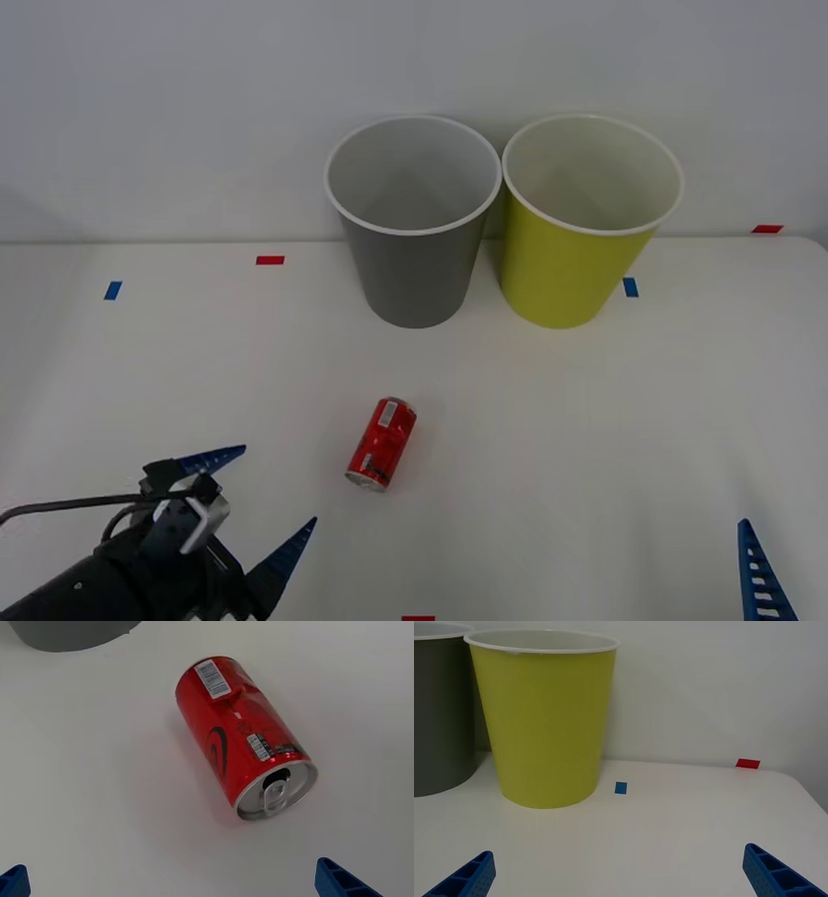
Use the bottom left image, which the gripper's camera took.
Query: Can u tell how long the can at (243, 736) is
Tell me briefly.
Result: Somewhere around 0.112 m.
Query: What's the grasp width for the can at (243, 736)? Tell me briefly.
Result: 0.051 m wide.
